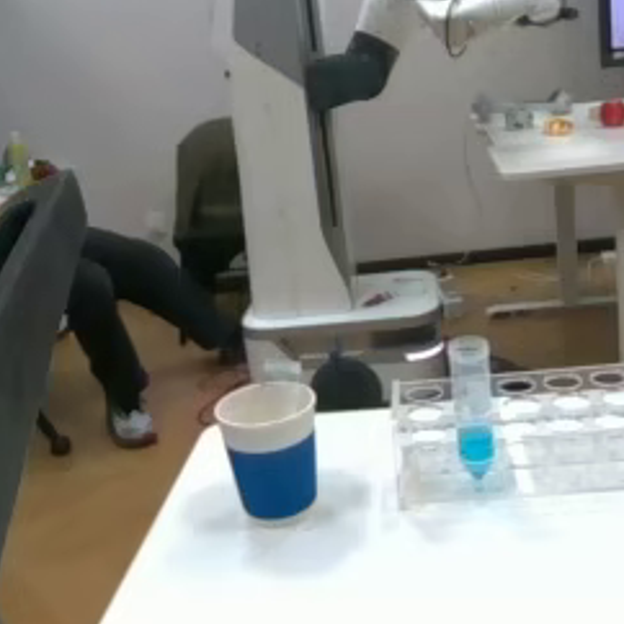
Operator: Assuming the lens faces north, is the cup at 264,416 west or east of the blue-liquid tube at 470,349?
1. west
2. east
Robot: 1. west
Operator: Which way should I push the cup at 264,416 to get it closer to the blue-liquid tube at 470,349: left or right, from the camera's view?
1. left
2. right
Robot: 2. right
